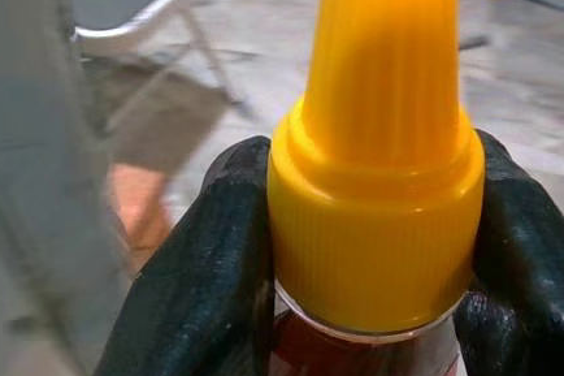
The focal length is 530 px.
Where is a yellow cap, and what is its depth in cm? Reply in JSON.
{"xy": [376, 164], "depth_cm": 6.0}
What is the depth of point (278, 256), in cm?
7.2
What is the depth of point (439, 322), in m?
0.076
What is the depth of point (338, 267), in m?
0.066
